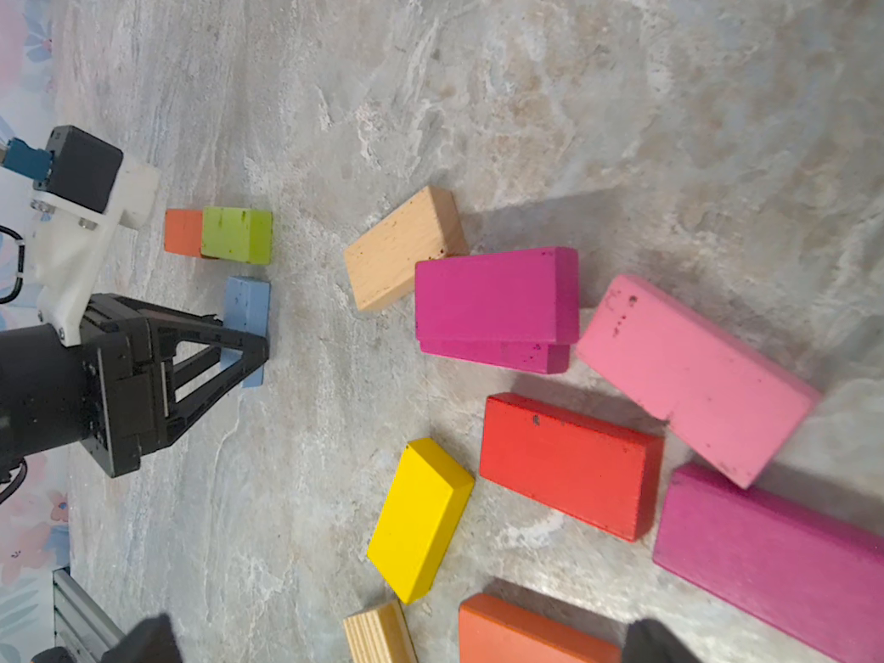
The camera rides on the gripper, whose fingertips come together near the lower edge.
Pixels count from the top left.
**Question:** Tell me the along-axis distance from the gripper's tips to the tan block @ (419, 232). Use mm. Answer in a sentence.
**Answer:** The approach-axis offset between the TCP and the tan block @ (419, 232) is 167 mm.

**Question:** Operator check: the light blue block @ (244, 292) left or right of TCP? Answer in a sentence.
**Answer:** The lateral correction needed for the light blue block @ (244, 292) is to the left.

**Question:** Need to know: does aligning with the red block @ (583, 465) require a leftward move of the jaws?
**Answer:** no

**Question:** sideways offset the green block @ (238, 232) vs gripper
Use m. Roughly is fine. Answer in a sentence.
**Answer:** The TCP must translate sideways to align with the green block @ (238, 232), by 0.11 m to the left.

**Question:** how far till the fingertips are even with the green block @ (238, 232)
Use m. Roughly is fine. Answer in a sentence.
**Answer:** The forward distance from the fingertips along the gripper's pointing direction to the green block @ (238, 232) is 0.27 m.

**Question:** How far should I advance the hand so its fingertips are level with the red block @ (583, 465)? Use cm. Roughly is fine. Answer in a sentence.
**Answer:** In the gripper's forward direction, the gap from the tips to the red block @ (583, 465) measures 9 cm.

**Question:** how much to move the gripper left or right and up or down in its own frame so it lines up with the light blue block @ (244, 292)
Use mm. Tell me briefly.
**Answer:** You'd move 101 mm to the left and 47 mm down.

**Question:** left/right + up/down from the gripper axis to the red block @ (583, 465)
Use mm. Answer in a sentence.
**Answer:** It's 56 mm to the right and 35 mm down in the gripper's frame.

